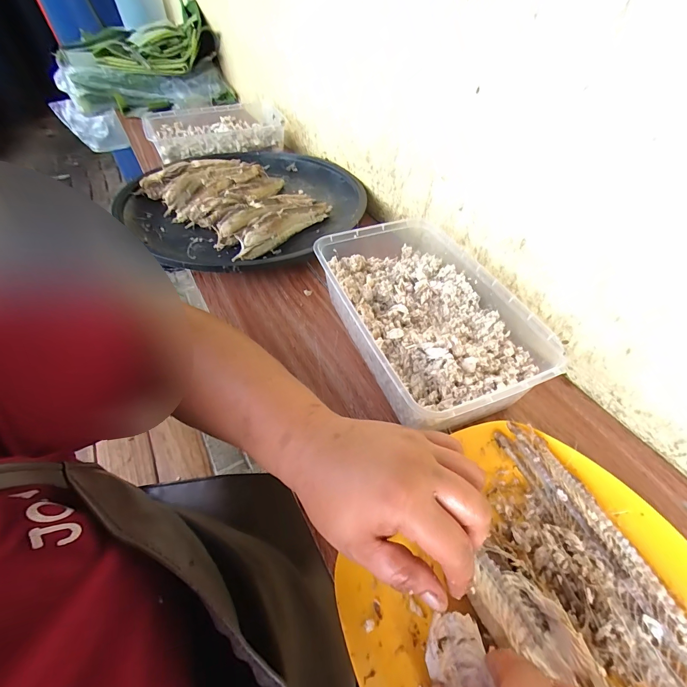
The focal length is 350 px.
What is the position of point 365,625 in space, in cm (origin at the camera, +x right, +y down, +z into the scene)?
(1.5, 18.6, 23.1)

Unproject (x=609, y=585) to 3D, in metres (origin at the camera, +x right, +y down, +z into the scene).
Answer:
(0.185, 0.168, 0.245)

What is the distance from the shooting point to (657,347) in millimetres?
304

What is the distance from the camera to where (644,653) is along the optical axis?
0.729 ft

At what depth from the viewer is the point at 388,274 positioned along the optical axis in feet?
1.371

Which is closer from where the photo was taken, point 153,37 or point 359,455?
point 359,455

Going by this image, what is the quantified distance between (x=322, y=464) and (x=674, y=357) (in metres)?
0.309

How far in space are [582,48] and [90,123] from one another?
4.394 ft

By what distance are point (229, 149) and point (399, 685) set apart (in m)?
0.778

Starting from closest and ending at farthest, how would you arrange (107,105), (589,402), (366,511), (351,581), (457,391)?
(366,511) < (351,581) < (457,391) < (589,402) < (107,105)

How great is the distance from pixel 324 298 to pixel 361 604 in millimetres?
332

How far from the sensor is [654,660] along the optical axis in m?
0.220

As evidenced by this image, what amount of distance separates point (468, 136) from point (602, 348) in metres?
0.263

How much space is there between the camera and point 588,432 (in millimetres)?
343

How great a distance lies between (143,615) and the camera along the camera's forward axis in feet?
0.629

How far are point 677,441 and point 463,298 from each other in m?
0.225

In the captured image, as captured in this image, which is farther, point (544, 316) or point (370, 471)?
point (544, 316)

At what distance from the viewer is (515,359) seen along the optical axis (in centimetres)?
33.3

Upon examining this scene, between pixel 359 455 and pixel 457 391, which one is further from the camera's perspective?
pixel 457 391

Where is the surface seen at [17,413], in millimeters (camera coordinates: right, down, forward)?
(-383, 83, 414)

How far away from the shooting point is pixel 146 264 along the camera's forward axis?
40.8 centimetres

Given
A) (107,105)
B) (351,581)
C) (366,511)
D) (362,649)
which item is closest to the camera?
(366,511)

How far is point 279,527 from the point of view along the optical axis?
463 millimetres
